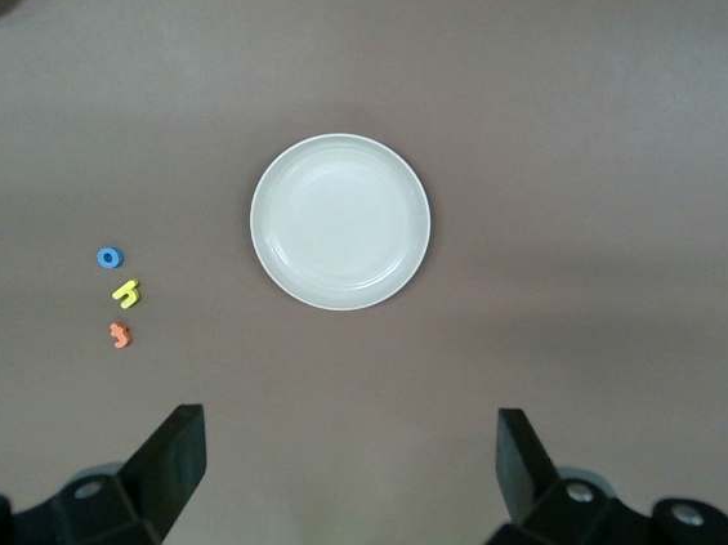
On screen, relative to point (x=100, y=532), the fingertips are higher.
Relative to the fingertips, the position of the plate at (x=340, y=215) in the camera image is higher.
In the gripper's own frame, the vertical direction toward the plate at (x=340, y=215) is up.
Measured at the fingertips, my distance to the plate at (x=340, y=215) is 42 cm.
